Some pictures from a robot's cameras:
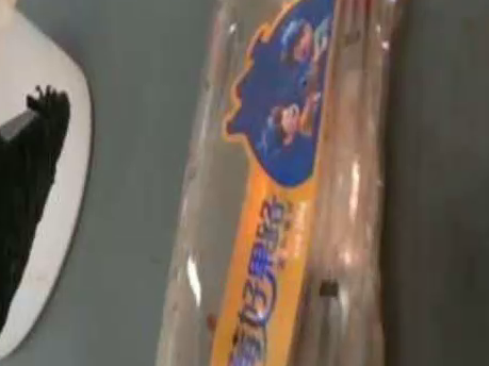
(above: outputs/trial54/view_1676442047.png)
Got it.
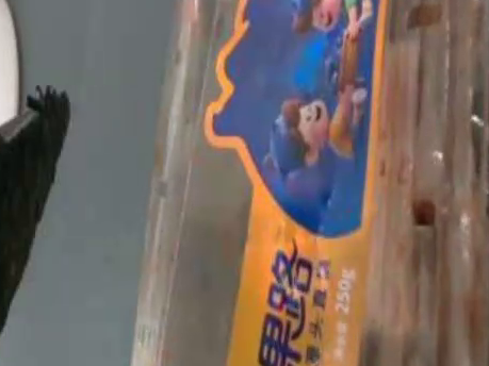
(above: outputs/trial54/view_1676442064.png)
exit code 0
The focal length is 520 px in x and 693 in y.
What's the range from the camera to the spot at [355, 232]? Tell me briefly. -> Somewhere near 116 mm.
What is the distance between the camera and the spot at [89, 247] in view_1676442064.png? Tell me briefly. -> About 236 mm from the camera.
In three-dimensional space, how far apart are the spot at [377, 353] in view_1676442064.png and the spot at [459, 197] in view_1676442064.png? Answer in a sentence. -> It comes to 31 mm.
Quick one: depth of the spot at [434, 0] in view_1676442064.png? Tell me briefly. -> Depth: 118 mm.
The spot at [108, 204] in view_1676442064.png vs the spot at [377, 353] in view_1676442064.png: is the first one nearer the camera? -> No.
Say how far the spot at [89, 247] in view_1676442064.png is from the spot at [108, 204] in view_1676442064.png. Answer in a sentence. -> That's roughly 18 mm.
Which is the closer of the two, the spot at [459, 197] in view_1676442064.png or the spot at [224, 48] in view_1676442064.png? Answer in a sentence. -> The spot at [459, 197] in view_1676442064.png is closer to the camera.
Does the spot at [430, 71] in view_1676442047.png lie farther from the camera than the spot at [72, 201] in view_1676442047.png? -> No.
